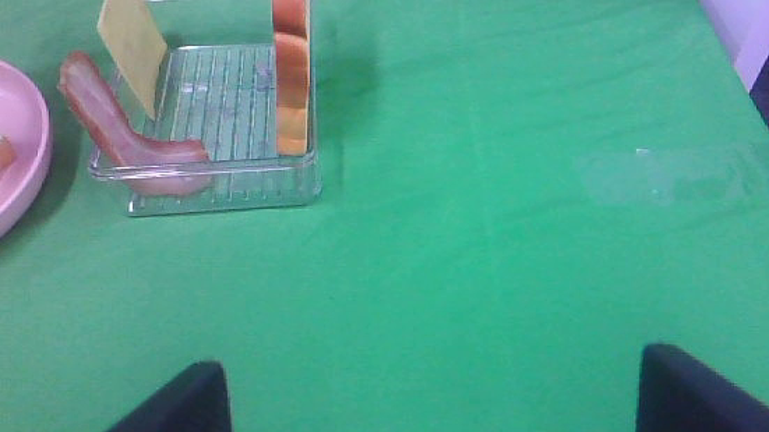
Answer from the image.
Which half of the photo could you skip when looking for the bacon strip at [84, 88], left or right?

right

Should the gripper head right in the camera's view if it wants to get sideways closer to the bacon strip at [84, 88]?

no

